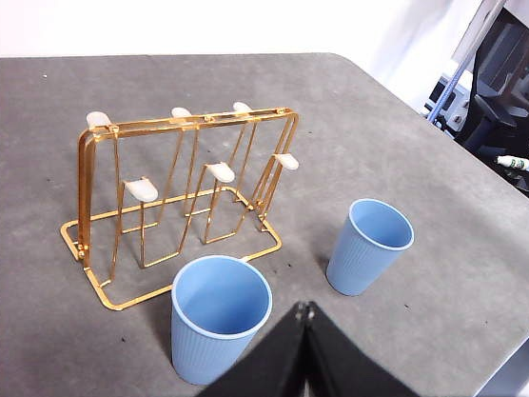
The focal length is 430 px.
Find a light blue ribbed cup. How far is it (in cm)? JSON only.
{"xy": [364, 254], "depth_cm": 48.9}
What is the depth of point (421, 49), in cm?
142.2
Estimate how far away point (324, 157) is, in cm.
76.4
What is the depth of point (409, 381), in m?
0.49
